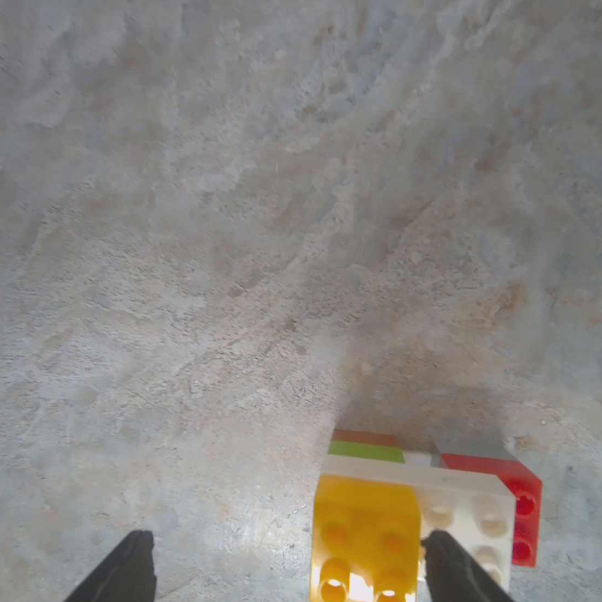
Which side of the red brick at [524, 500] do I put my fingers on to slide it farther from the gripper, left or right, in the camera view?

left

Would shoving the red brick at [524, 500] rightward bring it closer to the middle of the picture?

no

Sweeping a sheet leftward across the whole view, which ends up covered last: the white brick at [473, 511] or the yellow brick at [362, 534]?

the yellow brick

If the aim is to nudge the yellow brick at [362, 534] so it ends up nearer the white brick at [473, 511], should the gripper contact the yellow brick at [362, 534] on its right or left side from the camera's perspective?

left

